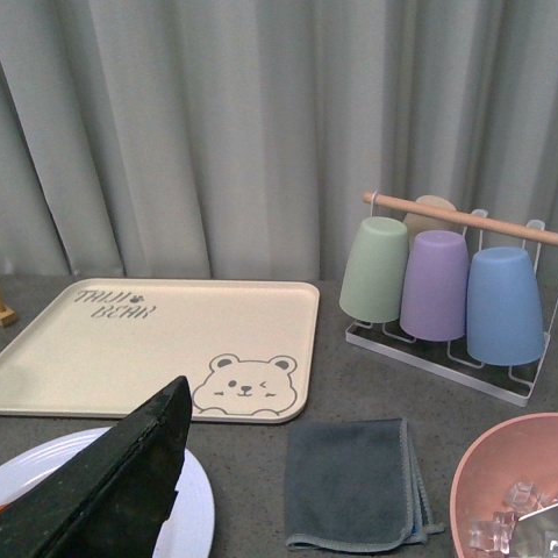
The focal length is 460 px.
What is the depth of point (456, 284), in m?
0.490
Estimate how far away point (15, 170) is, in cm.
66.2
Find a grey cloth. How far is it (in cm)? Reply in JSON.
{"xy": [357, 499], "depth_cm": 40.1}
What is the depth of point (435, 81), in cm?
61.8
